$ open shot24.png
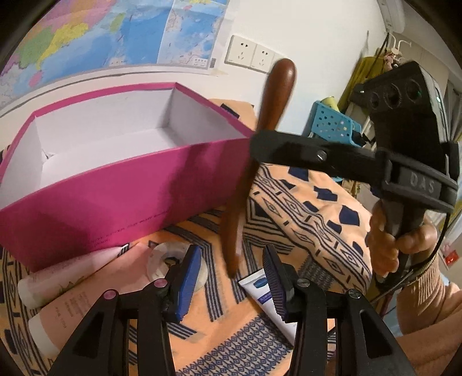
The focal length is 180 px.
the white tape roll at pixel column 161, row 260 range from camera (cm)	16
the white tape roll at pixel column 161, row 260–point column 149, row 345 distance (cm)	12
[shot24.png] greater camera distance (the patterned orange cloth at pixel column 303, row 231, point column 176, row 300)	patterned orange cloth at pixel column 303, row 231
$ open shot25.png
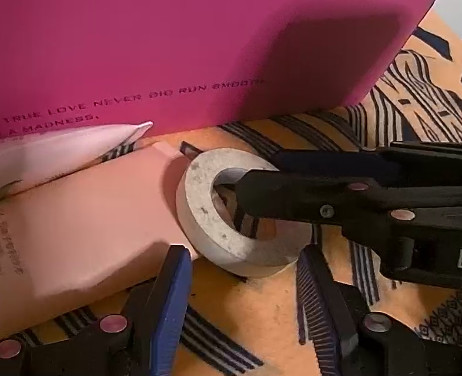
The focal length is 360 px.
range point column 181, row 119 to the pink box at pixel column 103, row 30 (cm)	7
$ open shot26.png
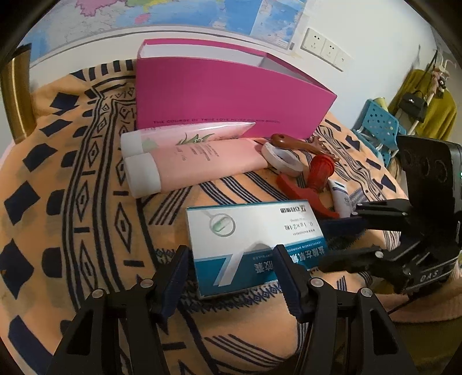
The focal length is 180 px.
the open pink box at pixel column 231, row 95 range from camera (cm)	17
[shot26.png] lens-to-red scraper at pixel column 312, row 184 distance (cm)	20
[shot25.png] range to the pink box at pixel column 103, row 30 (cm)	11
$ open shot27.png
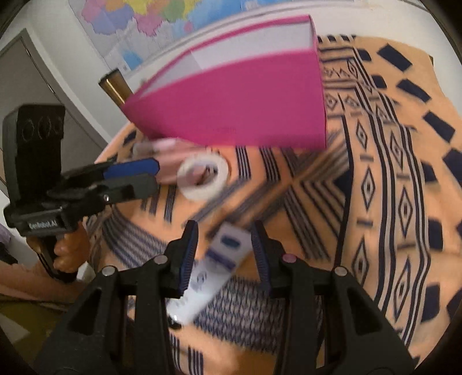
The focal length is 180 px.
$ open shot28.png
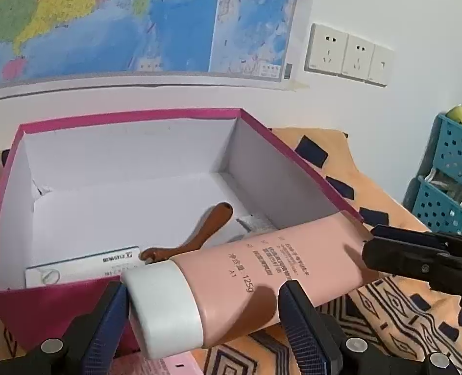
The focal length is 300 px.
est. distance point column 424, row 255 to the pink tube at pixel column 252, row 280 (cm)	10
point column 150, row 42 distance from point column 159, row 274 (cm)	35
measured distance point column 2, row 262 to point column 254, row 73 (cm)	42
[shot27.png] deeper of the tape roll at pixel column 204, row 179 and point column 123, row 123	point column 123, row 123
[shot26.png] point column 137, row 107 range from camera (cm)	14
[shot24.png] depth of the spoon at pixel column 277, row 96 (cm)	8
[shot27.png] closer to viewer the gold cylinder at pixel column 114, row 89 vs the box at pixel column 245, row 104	box
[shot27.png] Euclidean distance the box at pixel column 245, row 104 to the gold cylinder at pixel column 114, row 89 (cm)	50
